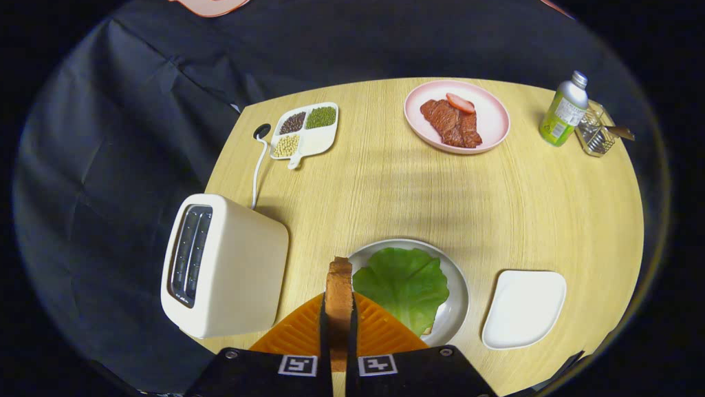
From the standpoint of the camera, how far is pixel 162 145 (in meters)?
0.70

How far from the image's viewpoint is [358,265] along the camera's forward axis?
30.9cm

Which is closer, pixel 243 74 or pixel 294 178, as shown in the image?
pixel 294 178

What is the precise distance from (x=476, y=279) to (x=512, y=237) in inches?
3.62

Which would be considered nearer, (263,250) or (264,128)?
(263,250)

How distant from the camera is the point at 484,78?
0.47 m

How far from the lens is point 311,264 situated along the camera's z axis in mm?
346

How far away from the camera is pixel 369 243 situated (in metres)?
0.34

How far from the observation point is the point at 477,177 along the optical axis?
0.33 m

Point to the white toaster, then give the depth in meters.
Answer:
(223,266), 0.228 meters

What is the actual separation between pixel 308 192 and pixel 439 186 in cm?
23.2

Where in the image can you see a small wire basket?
(597, 131)

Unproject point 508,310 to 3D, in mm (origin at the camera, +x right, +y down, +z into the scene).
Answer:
(224, 176, 224)

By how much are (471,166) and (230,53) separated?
896 mm

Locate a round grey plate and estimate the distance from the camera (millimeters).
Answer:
(458, 293), 252 millimeters

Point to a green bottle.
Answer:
[562, 111]

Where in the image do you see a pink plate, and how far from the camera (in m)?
[491,123], 0.359 m

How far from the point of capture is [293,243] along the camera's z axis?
37.4cm

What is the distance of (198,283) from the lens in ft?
0.67

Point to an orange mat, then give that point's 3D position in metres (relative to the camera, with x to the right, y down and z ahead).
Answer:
(299, 330), at (-0.025, 0.075, 0.091)

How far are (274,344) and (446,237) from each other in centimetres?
28.8

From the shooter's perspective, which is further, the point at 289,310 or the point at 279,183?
the point at 279,183

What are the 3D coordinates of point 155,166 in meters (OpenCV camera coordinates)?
(-0.820, -0.169, 0.670)
